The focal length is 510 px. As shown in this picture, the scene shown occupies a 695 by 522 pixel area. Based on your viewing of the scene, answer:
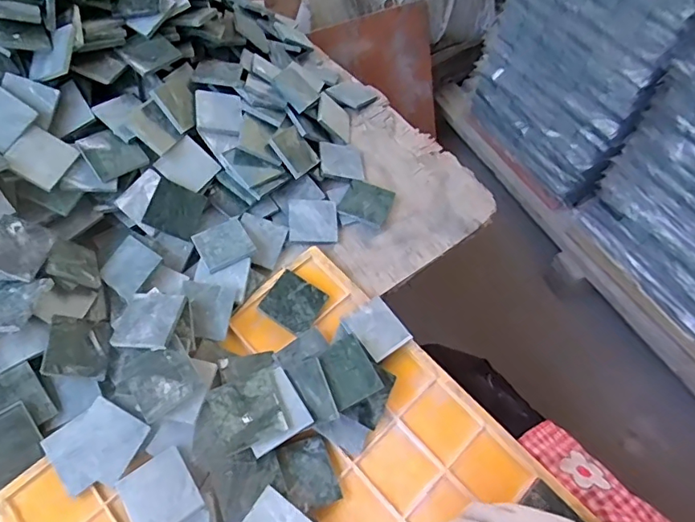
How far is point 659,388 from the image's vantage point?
3.148 ft

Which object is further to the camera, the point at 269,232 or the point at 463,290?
the point at 463,290

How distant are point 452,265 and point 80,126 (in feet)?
2.504

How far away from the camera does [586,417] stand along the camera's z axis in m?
0.996

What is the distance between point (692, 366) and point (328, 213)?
2.658ft

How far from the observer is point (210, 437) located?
1.231 ft

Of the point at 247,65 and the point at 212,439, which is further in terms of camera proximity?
the point at 247,65

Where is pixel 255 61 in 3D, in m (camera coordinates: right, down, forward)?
(-0.108, -0.230, 0.567)

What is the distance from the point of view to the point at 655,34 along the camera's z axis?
0.856 metres

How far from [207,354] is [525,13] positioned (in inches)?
36.14

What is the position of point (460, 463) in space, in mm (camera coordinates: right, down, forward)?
(88, 162, 423)

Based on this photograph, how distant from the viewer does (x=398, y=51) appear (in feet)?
3.524

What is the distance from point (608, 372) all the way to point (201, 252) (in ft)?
2.693

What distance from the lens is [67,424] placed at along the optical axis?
1.237 feet

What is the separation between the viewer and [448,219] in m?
0.538

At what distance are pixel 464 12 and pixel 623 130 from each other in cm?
43.3

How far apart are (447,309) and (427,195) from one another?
0.563 m

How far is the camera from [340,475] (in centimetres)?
40.3

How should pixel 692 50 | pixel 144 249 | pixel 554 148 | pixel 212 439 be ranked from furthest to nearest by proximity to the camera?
pixel 554 148, pixel 692 50, pixel 144 249, pixel 212 439

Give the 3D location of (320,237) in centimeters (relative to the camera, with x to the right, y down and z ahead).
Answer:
(-2.9, -2.3, 50.3)

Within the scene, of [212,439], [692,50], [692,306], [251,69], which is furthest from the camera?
[692,306]

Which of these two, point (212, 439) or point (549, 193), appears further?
point (549, 193)

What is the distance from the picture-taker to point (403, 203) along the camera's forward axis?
1.790ft
